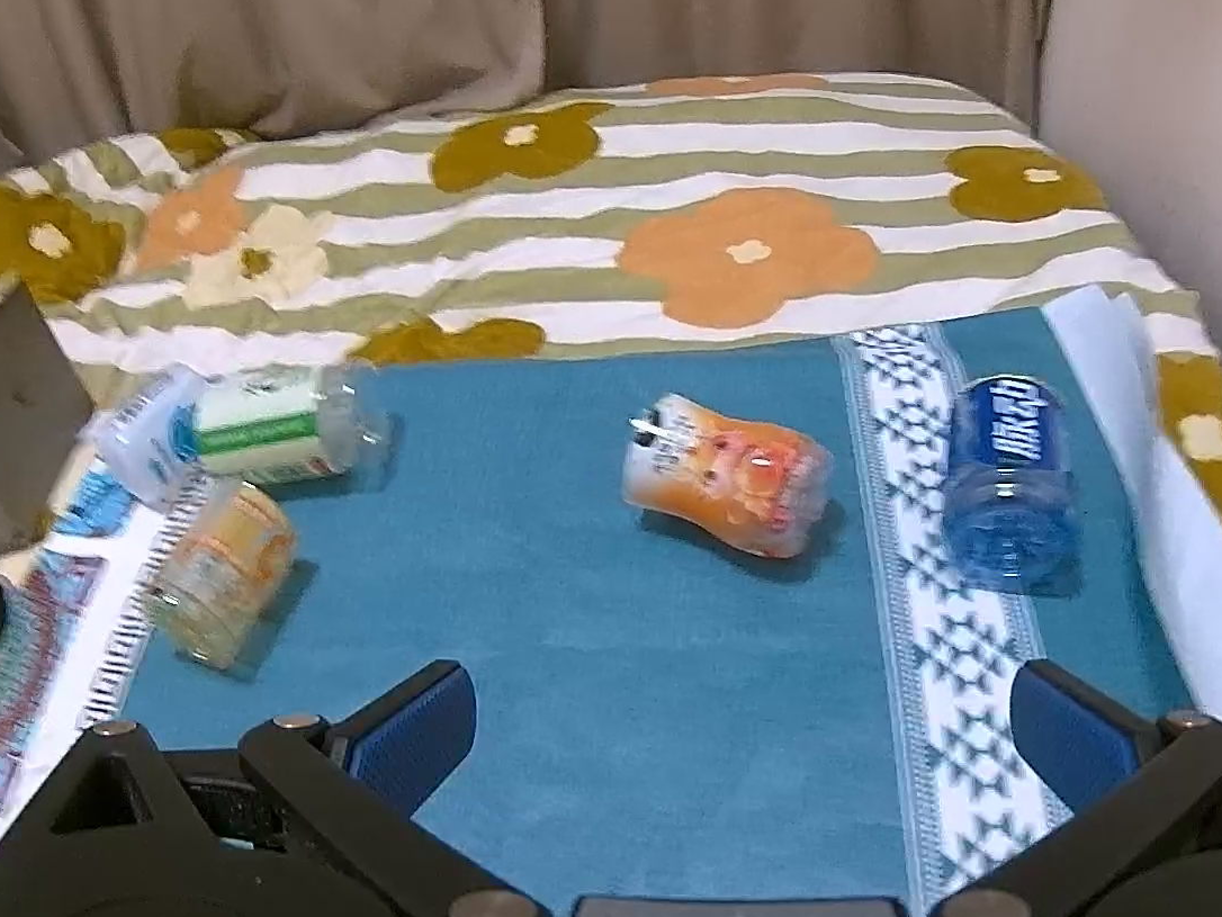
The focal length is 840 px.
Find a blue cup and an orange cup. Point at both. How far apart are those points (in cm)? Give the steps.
Blue cup: pixel (1009, 481), depth: about 35.2 cm
Orange cup: pixel (729, 477), depth: about 37.0 cm
Gap in the image plane: about 12.2 cm
Depth gap = 37.0 - 35.2 = 1.8 cm
Total distance = sqrt(gap in the image plane^2 + depth gap^2) = sqrt(12.2^2 + 1.8^2) = 12.3 cm
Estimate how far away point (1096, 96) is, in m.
1.15
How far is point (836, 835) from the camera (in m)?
0.30
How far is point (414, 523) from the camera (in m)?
0.43
